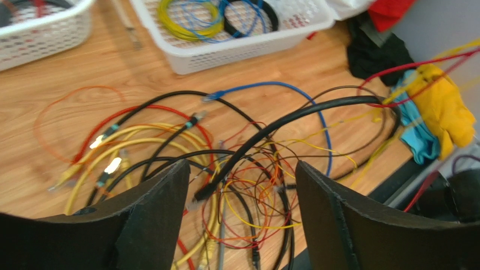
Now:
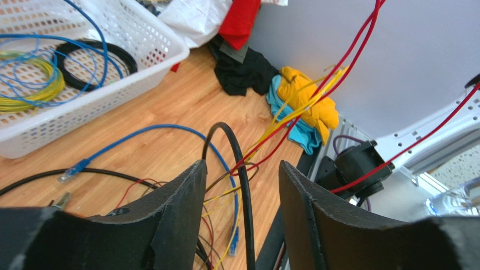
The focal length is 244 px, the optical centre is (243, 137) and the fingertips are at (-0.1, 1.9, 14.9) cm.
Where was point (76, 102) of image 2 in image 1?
[227, 44]
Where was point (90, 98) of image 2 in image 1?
[238, 43]
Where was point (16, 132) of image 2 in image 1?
[188, 54]
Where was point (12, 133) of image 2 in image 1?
[185, 53]
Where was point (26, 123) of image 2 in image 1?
[194, 50]
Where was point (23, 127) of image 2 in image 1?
[192, 52]
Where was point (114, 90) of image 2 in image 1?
[256, 42]
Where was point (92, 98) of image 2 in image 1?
[238, 44]
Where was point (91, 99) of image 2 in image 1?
[237, 45]
